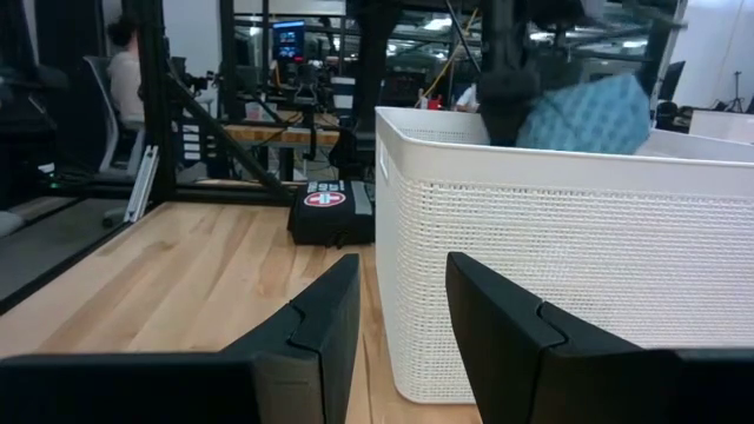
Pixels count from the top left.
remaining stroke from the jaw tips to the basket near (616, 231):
12.7 centimetres
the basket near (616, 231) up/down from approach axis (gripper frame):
4.3 centimetres down
